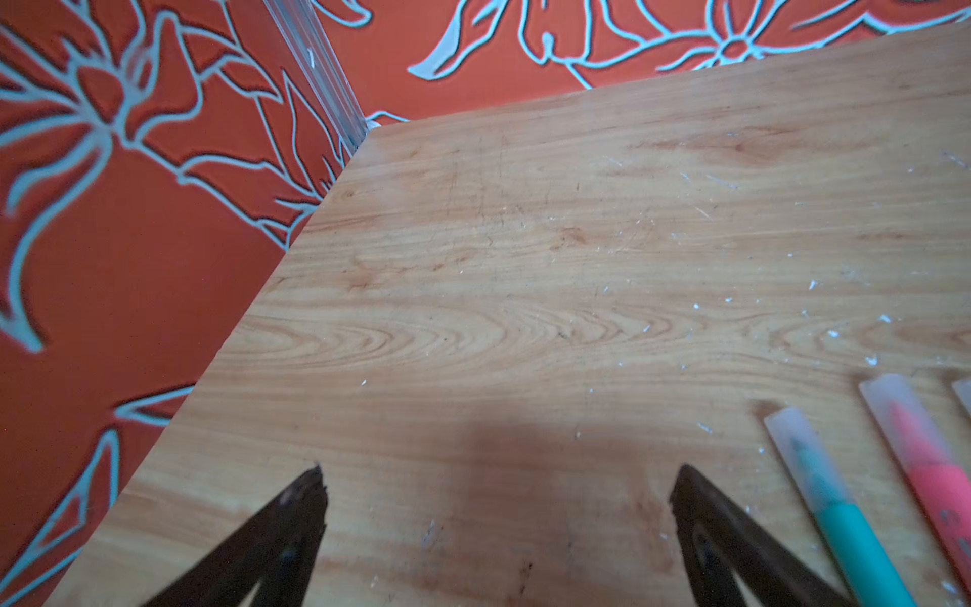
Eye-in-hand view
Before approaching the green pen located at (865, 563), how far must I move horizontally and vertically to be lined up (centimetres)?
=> 13.3 cm to the right / 4.9 cm down.
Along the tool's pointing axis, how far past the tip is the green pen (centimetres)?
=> About 0.5 cm.
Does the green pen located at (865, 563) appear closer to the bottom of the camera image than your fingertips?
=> Yes.
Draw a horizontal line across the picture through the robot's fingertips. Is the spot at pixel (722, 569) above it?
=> No.
